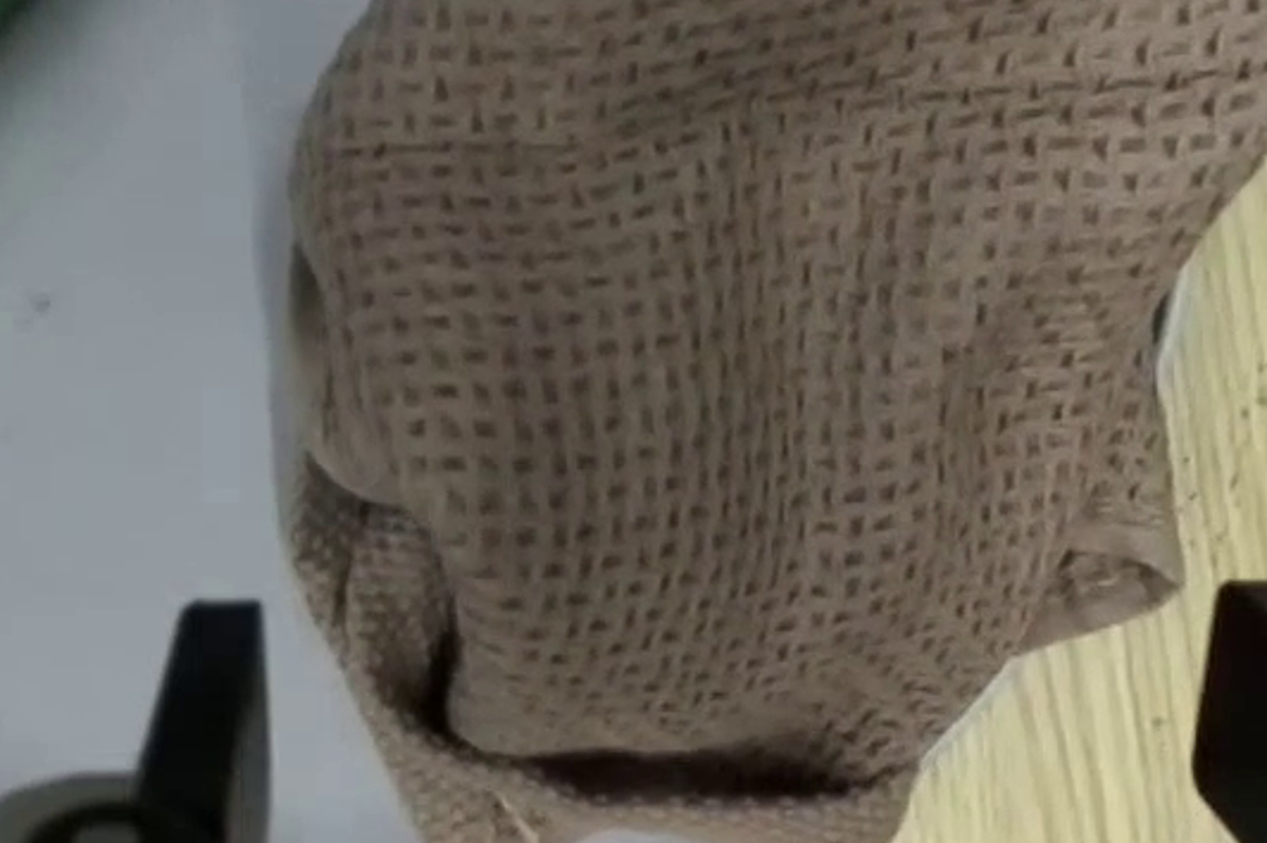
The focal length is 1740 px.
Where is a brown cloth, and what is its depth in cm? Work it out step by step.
Location: (822, 82)
Edges: (298, 254), (1189, 254)
Span in pixels = 1189 − 298 = 891 px
Actual span ≈ 11.0 cm
Depth = focal length × actual span / span in pixels = 1740 × 11.0 / 891 = 21.5 cm
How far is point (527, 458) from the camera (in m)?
0.201
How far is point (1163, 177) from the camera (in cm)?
20.8
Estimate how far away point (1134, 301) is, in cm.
22.0
